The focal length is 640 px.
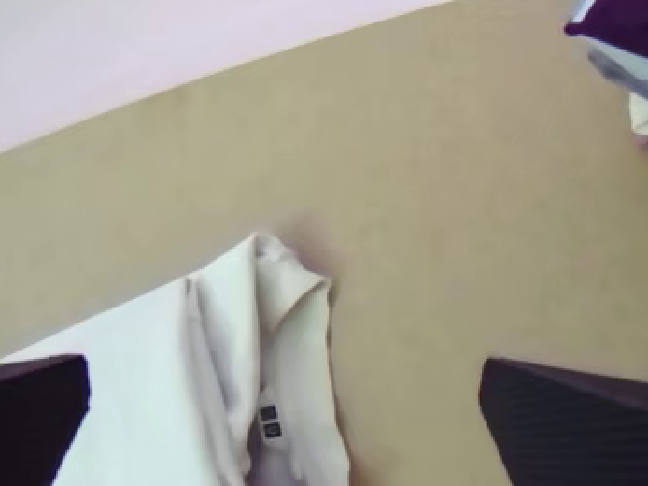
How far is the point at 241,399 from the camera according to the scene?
341mm

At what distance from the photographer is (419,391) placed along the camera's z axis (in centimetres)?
31.6

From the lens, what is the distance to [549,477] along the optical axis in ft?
0.281

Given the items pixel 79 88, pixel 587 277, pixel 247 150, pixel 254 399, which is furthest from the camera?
pixel 79 88

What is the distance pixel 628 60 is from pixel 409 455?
0.211 metres

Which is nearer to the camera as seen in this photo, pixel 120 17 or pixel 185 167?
pixel 185 167

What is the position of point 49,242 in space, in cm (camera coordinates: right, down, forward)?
(-20.4, 0.1, 44.8)

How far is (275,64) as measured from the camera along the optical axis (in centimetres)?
41.6

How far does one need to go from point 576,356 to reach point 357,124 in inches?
7.22

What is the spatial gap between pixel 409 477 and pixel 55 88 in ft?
1.520

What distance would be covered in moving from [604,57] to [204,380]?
0.877 feet

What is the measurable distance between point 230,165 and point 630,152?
24.1cm

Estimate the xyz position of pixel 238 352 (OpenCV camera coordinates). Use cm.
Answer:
(-4.7, 6.0, 34.6)

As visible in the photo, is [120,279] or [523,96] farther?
[120,279]

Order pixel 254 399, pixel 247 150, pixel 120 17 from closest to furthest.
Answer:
pixel 254 399
pixel 247 150
pixel 120 17

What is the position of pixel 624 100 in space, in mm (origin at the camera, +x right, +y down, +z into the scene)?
(165, -76, 318)

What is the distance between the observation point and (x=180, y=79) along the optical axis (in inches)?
21.92

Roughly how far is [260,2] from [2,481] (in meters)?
0.459

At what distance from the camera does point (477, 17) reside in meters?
0.369

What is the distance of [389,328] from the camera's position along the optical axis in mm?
332

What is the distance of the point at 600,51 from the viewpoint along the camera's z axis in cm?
24.9

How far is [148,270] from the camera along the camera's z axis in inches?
15.90

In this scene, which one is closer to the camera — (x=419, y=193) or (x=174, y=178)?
(x=419, y=193)
